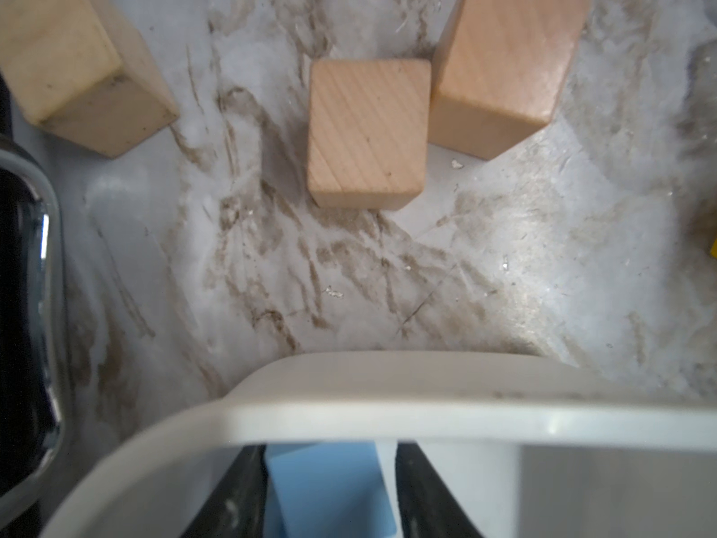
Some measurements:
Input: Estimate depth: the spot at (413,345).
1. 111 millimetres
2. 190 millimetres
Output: 1. 111 millimetres
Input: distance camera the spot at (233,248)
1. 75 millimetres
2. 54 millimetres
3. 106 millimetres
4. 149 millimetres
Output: 3. 106 millimetres
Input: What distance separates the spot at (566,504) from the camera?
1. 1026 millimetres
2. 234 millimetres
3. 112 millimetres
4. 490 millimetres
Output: 3. 112 millimetres
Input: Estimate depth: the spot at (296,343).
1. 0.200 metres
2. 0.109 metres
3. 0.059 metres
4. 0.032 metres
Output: 2. 0.109 metres
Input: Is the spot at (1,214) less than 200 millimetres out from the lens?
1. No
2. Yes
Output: 2. Yes
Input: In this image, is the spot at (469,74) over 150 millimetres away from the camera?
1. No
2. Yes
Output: 1. No
